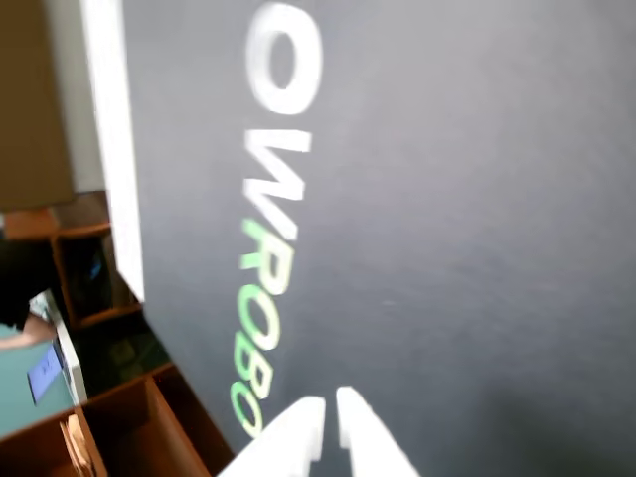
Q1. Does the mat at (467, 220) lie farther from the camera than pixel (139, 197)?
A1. no

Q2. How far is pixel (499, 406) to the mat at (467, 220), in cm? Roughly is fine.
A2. It's about 6cm.

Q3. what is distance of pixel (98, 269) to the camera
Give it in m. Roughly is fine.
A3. Close to 1.40m.

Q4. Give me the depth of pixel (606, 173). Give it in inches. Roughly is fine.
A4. It's roughly 3in from the lens.

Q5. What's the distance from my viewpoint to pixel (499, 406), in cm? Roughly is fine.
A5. It's roughly 11cm from the lens.

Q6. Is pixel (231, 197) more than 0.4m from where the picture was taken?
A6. no

